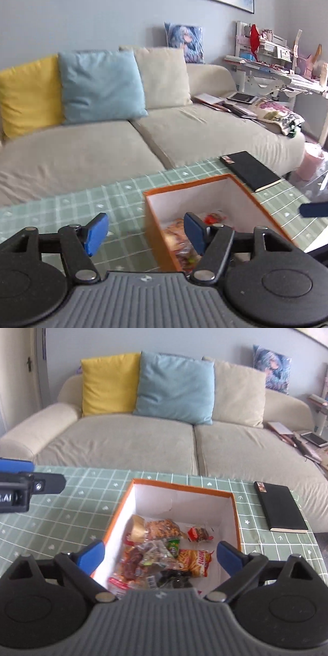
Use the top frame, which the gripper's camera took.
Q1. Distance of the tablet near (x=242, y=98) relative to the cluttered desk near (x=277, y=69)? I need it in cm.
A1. 35.8

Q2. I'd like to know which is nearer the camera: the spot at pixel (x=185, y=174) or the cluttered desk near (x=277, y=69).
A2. spot at pixel (x=185, y=174)

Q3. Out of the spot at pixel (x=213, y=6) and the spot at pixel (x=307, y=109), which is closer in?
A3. spot at pixel (x=213, y=6)

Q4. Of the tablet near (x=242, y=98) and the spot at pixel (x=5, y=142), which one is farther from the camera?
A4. tablet near (x=242, y=98)

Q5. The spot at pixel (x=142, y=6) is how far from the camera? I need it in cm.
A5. 111.9

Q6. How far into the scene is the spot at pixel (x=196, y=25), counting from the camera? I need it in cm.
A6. 134.3

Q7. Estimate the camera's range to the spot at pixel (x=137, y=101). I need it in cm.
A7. 102.5

